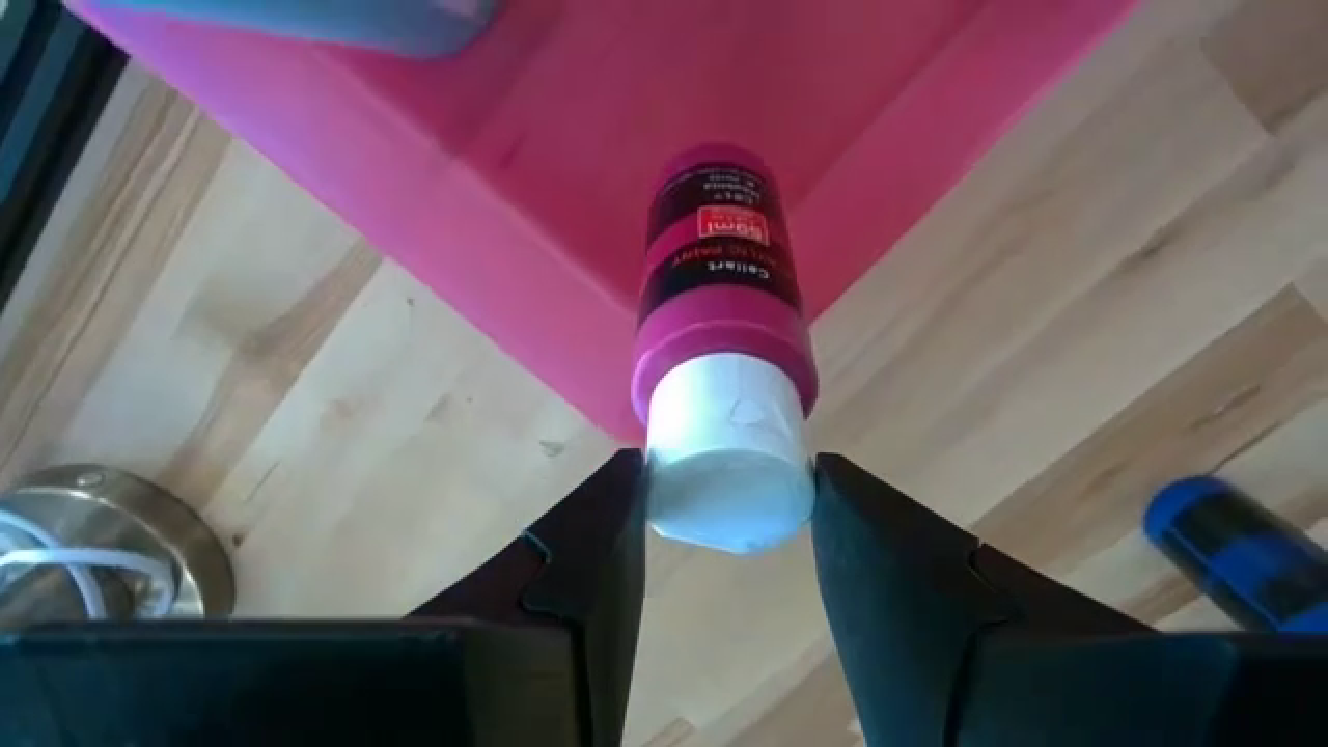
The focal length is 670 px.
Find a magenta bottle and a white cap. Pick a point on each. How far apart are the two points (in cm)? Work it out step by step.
Magenta bottle: at (727, 366), depth ≈ 10.9 cm
White cap: at (731, 490), depth ≈ 10.0 cm
Gap in the image plane ≈ 1.9 cm
Depth gap = 10.9 − 10.0 = 0.9 cm
Straight-line distance = √(gap in the image plane² + depth gap²) = √(1.9² + 0.9²) = 2.1 cm
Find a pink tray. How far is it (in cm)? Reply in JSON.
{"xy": [486, 154], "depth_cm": 21.0}
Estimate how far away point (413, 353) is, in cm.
23.7
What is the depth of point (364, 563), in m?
0.27
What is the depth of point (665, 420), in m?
0.10
